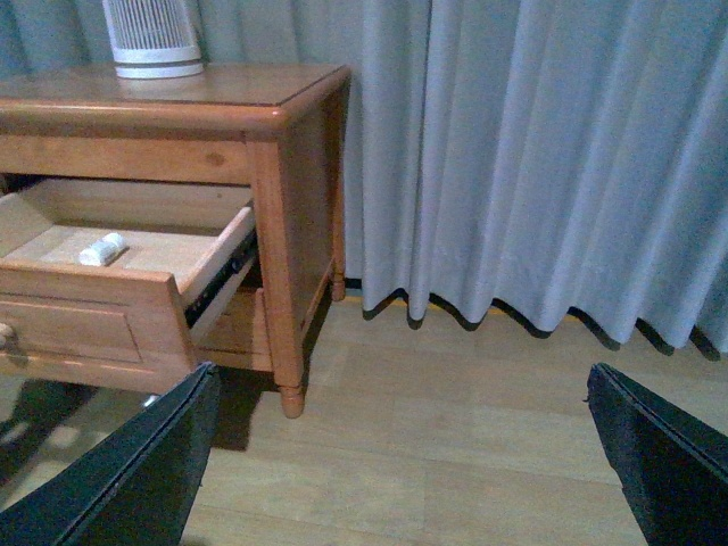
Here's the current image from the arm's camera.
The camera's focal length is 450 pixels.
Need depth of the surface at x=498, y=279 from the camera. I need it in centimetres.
95 cm
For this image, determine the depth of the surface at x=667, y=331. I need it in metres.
0.91 m
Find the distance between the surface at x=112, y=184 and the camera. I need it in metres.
0.58 m
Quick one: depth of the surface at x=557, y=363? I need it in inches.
35 in
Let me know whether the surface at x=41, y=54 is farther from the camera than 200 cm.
no
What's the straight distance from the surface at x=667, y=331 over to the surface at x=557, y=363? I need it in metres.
0.24 m
